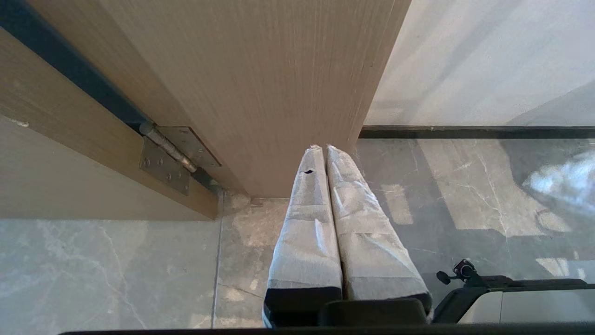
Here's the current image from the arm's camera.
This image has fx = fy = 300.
Prompt: the wood-grain door near [260, 84] vs the point at [553, 173], which is further away
Response: the point at [553, 173]

Prompt: Is the point at [570, 259] at a shallower depth than the point at [334, 56]? Return a boolean.
Response: false

Prompt: Depth of the point at [24, 30] from the viewer, in cm?
Response: 20.9 cm

Prompt: Can you tell me which is farther away, the point at [121, 257] or the point at [450, 298]?
Response: the point at [121, 257]

Prompt: Please report the distance between the lens and the point at [174, 103]. In cm, please.
Response: 30.7 cm

Prompt: Say how far the wood-grain door near [260, 84] is from the point at [121, 257]. In cm, please.
Response: 57.2 cm

